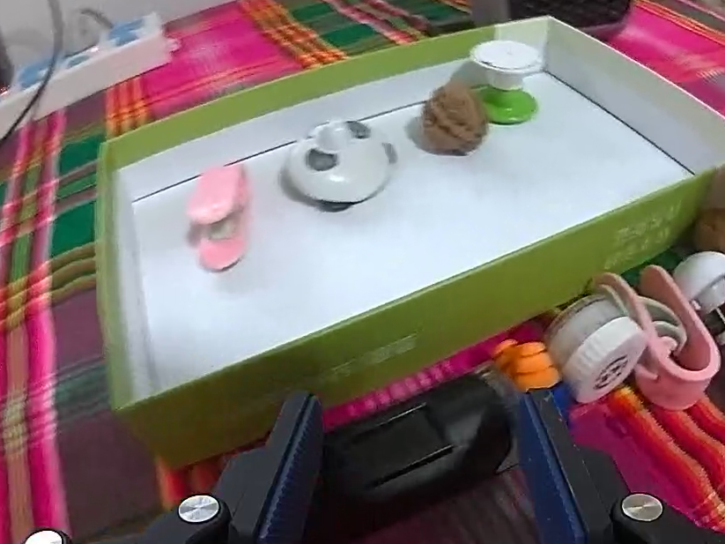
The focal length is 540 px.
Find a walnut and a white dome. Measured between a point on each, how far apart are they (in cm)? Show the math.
Walnut: at (454, 116), depth ~ 22.0 cm
White dome: at (337, 171), depth ~ 20.8 cm
Offset in the image plane ~ 5.3 cm
Depth offset = 22.0 - 20.8 = 1.2 cm
Distance = sqrt(offset in the image plane**2 + depth offset**2) = sqrt(5.3**2 + 1.2**2) = 5.4 cm
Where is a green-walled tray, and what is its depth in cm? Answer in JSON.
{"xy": [386, 346], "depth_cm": 14.3}
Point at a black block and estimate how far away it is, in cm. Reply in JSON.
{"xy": [412, 447], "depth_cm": 12.2}
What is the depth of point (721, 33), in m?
0.36
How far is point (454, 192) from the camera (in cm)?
21.9
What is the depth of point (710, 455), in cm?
13.3
